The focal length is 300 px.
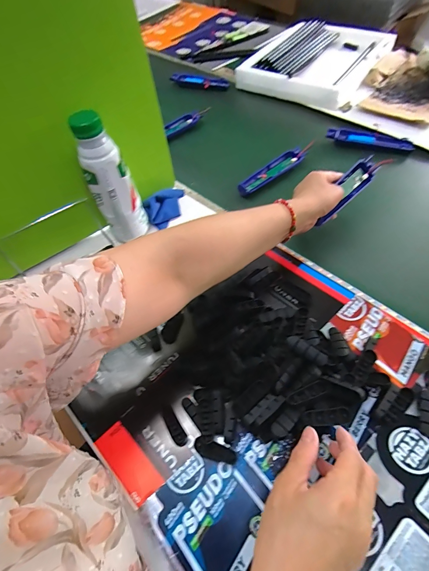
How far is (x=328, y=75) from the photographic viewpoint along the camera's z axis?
78.1 cm

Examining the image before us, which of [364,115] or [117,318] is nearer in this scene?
[117,318]

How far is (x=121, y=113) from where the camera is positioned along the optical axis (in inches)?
20.07

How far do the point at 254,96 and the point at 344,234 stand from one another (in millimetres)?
510

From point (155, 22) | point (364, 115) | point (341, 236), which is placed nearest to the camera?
point (341, 236)

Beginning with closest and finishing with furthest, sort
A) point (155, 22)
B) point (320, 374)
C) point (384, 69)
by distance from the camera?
1. point (320, 374)
2. point (384, 69)
3. point (155, 22)

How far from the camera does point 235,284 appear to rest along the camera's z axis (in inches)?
17.25

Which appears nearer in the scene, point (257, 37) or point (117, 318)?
point (117, 318)

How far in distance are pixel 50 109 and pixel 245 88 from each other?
0.538 metres

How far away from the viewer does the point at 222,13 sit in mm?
1184

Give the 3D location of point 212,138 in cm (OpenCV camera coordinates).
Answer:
(-0.4, -36.8, 75.8)

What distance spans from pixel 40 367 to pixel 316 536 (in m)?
0.232

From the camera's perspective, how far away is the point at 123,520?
0.790 ft

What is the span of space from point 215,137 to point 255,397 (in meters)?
0.660

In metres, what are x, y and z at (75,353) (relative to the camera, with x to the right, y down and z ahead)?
(-0.112, 0.055, 0.245)

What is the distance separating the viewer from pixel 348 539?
0.219 m

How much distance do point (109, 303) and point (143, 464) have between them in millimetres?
197

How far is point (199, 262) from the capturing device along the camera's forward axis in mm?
314

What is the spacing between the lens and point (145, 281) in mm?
271

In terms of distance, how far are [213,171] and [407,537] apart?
717 millimetres

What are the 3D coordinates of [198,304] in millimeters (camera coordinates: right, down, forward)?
(-23, 27, 427)

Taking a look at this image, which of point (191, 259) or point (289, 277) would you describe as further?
point (289, 277)

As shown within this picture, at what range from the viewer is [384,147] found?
63.1 cm
